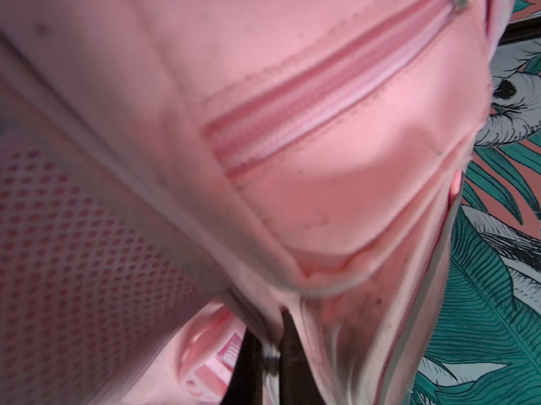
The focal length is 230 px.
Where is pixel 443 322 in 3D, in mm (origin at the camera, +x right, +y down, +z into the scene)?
(459, 298, 613)

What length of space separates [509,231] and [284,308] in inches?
26.95

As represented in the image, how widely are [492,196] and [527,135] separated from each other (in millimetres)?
137

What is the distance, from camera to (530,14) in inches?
18.00

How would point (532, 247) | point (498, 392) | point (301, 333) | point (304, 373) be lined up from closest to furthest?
point (304, 373) < point (301, 333) < point (532, 247) < point (498, 392)

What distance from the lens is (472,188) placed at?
561 millimetres

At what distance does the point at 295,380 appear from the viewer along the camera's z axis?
0.063m

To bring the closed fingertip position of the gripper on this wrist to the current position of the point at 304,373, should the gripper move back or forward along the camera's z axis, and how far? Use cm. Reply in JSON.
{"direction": "back", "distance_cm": 3.1}

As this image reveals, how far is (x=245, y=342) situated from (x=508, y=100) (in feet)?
2.465

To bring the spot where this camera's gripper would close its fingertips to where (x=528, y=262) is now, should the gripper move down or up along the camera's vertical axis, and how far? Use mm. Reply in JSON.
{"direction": "down", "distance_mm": 74}

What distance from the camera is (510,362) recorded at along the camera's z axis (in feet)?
1.714

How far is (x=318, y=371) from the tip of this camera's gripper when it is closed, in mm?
68

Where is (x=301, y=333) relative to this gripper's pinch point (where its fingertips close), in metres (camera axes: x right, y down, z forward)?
(0.017, 0.015, 0.023)

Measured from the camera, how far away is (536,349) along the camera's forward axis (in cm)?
49.4

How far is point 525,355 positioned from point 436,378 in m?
0.214

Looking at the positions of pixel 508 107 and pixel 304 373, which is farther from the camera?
pixel 508 107

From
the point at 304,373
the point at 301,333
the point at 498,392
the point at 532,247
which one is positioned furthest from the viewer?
the point at 498,392

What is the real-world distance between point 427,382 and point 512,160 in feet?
1.922

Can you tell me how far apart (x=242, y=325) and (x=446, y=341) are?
2.468 feet

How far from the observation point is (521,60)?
1.626 ft

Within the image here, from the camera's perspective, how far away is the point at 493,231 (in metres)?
0.535

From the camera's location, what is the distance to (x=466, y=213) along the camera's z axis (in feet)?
1.875

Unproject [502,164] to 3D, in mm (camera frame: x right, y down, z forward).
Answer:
(536, -83, 522)

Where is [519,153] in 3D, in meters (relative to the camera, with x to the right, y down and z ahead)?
(0.555, -0.102, 0.503)

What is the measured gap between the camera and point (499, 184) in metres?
0.527

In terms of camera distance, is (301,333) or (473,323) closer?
(301,333)
